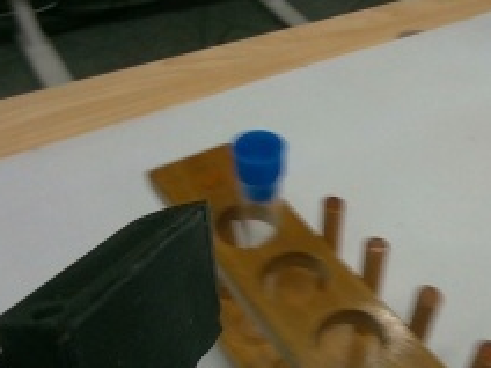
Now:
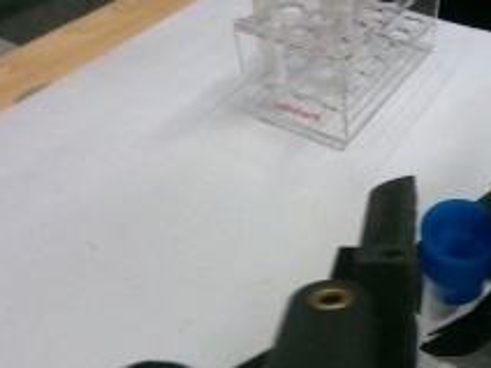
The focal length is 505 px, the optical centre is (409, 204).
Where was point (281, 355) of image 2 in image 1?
on the gripper
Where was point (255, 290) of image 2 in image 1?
out of view
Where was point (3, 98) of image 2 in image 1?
[390, 31]
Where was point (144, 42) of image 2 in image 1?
out of view
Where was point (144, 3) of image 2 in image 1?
out of view
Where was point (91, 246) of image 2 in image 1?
[470, 139]
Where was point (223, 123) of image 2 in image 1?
out of view
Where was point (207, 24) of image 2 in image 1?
out of view
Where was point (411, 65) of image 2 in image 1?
out of view
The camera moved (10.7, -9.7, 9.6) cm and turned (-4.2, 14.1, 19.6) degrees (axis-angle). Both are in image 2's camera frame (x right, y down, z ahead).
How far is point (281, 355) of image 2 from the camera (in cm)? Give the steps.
In image 1: it moves with the camera, so can't triangulate
Depth ~ 6.0 cm
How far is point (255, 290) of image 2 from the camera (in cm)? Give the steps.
In image 1: out of view, so can't triangulate
Depth ~ 26.6 cm
